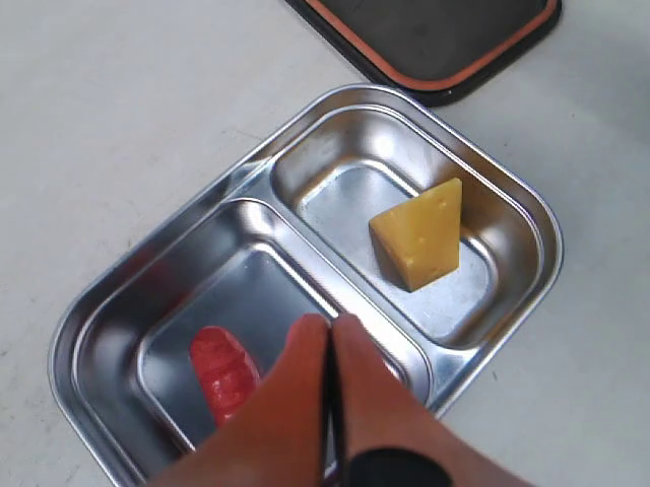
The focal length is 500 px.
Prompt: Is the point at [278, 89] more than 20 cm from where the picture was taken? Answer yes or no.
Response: yes

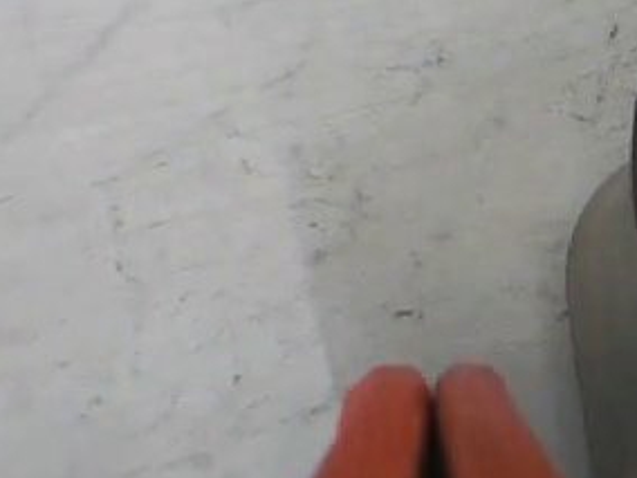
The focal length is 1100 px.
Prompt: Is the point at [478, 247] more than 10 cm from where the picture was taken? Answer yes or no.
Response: yes

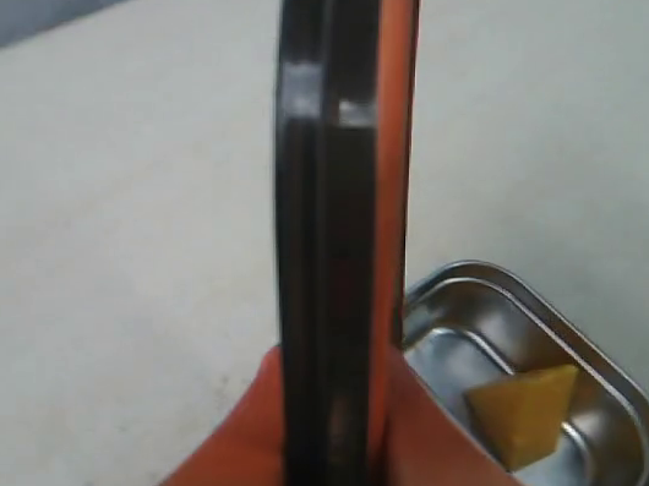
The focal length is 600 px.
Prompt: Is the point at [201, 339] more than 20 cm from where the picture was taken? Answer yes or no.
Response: yes

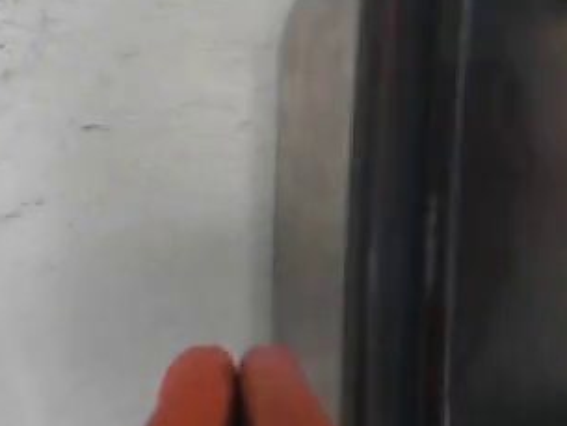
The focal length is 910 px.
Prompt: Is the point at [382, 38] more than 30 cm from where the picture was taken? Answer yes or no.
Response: no

